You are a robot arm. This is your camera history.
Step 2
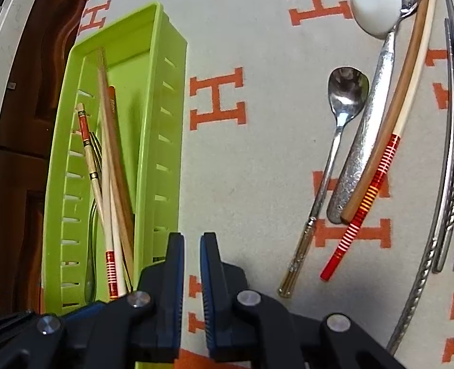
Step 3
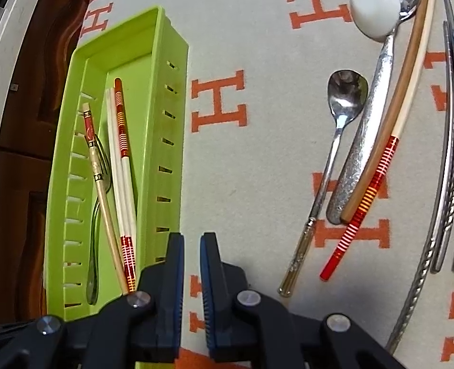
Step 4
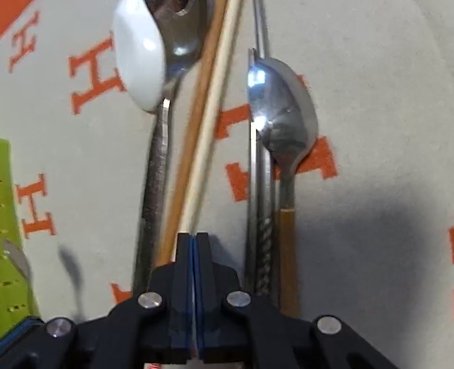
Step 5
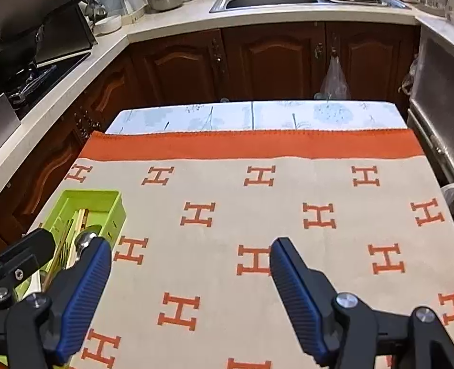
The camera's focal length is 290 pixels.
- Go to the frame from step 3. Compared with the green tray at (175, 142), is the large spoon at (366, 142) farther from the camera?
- no
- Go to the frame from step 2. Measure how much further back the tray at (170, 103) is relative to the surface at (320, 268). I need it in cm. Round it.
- by 4cm
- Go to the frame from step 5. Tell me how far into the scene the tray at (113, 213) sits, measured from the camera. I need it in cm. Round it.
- The tray at (113, 213) sits about 39cm away.
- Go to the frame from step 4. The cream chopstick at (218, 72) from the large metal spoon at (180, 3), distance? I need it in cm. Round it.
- ~4cm
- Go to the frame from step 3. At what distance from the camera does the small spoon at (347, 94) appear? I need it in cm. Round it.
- It's about 16cm away.
